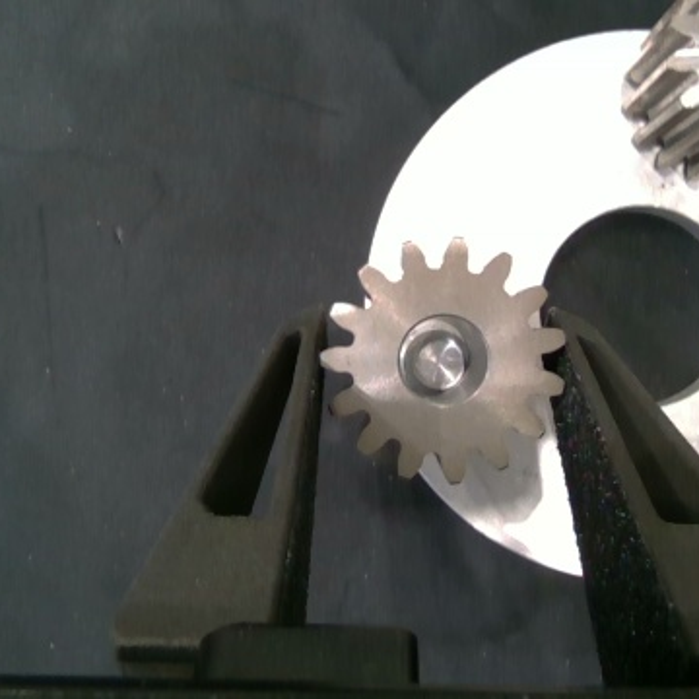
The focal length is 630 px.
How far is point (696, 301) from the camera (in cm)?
16.7
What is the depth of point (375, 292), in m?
0.11
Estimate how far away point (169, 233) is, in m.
0.17
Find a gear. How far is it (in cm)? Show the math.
Location: (443, 362)
Opposite edges: (402, 260), (482, 456)
Size in pixels = sqrt((482 - 402)**2 + (456 - 260)**2) = 212 px
True size ~ 3.7 cm
Distance = focal length * true size / size in pixels = 630 * 3.7 / 212 = 11.0 cm
